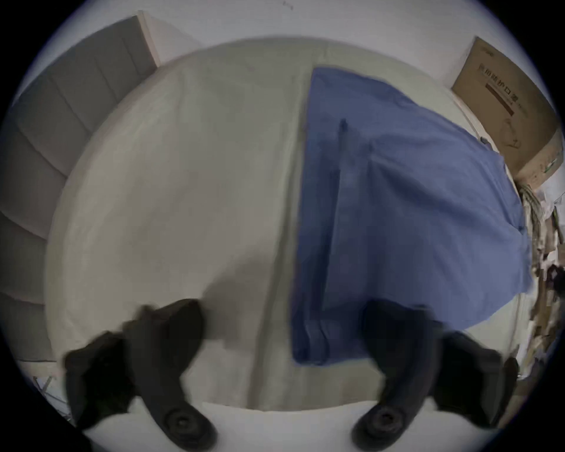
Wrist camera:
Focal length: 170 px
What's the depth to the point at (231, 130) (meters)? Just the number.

0.131

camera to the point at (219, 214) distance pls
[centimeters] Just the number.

10.4

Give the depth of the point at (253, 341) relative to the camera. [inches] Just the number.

3.4

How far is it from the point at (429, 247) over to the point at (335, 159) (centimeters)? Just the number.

10.1

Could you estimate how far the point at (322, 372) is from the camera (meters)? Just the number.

0.077

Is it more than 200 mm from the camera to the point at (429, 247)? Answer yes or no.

No.

